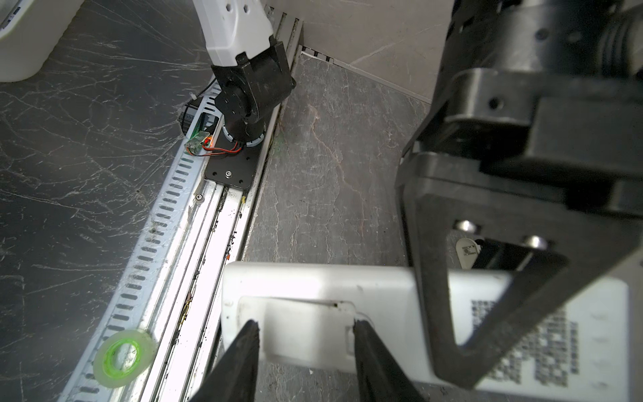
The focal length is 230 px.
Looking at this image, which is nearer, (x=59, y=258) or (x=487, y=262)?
(x=487, y=262)

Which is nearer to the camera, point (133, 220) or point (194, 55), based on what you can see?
point (133, 220)

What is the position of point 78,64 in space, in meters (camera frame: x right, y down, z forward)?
(-0.354, -0.200, 0.348)

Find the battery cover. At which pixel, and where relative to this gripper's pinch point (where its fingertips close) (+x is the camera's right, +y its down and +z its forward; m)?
(302,312), offset (-0.001, 0.000, 0.015)

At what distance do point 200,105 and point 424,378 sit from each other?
435 mm

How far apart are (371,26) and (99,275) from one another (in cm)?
65.2

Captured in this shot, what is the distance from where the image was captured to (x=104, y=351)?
0.792 ft

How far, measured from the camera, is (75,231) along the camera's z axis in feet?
0.915

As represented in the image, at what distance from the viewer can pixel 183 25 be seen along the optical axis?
0.428 meters

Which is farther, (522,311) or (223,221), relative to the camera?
(223,221)

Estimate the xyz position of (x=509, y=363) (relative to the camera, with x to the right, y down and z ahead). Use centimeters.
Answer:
(8.5, 6.4, 9.4)

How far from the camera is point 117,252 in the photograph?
284mm

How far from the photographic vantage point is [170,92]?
375 mm

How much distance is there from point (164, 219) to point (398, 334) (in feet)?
1.046

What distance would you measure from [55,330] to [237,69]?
333mm

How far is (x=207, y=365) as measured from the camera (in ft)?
0.899

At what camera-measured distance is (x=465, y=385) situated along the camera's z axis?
9.3 cm

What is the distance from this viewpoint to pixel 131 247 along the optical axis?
290 mm
